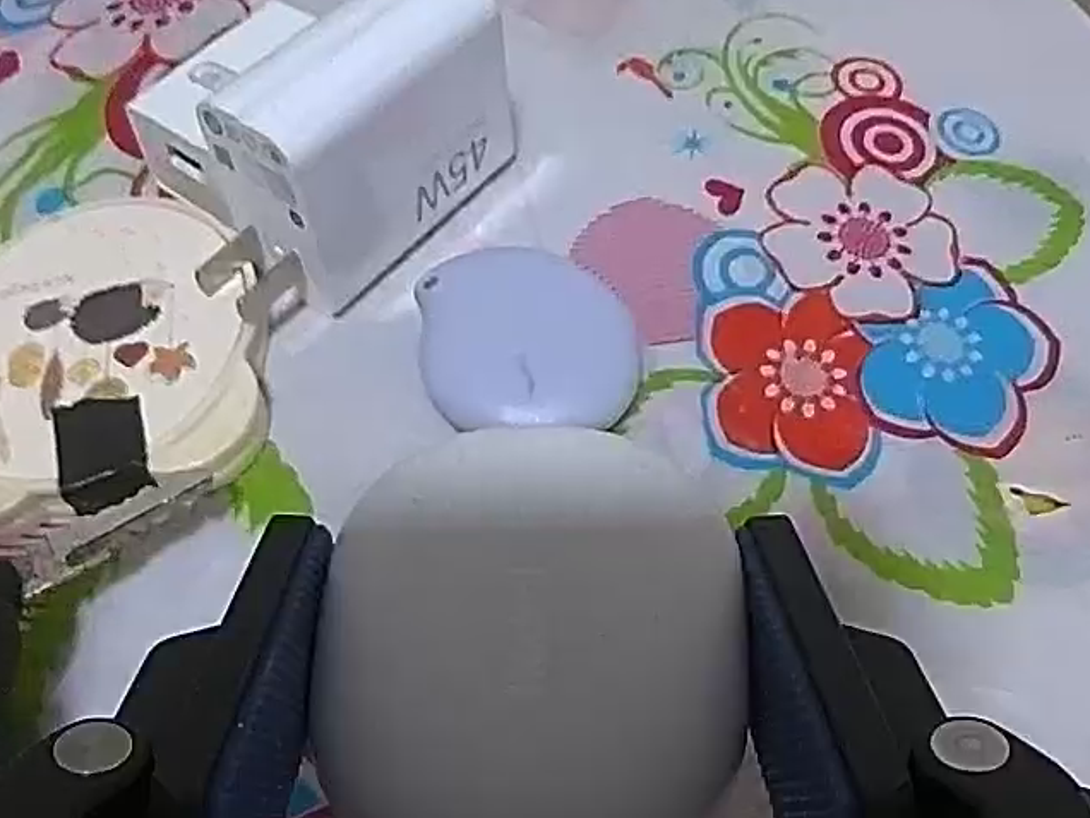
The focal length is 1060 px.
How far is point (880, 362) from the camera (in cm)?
18.7
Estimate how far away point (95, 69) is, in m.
0.271
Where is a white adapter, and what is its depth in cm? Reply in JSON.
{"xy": [379, 114], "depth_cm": 18.5}
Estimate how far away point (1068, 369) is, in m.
0.182
